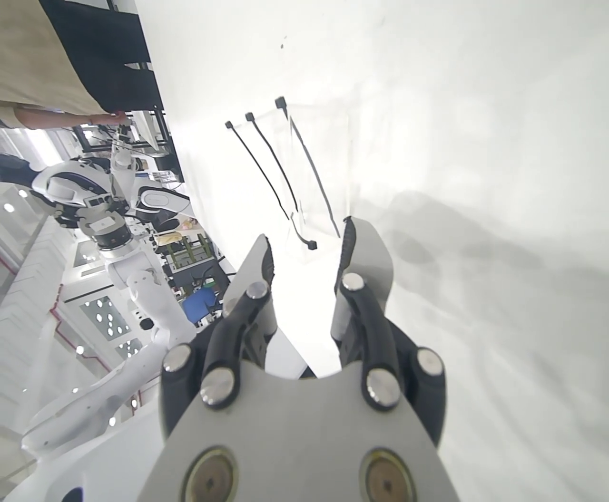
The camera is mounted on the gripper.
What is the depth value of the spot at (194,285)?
Approx. 2.770 m.
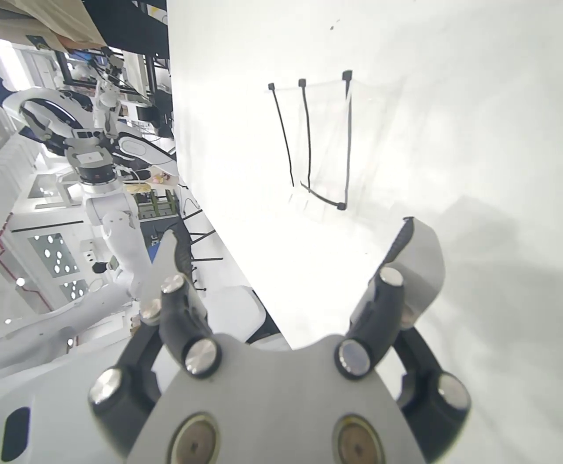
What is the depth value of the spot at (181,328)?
Approx. 0.068 m.
